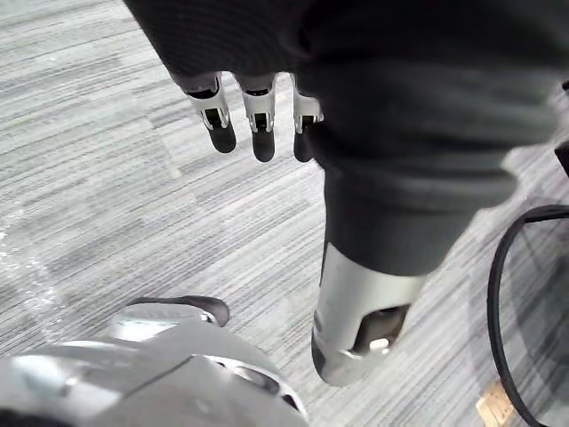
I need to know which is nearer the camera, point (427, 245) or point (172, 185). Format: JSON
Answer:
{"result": "point (427, 245)"}
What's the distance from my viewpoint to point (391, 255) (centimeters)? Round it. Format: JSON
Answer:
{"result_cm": 6}
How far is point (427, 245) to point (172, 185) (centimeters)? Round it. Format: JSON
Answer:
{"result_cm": 57}
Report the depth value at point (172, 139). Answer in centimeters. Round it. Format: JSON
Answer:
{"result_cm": 57}
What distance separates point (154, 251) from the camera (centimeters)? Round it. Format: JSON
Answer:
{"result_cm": 52}
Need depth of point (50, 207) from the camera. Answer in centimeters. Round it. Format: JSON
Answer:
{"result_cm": 48}
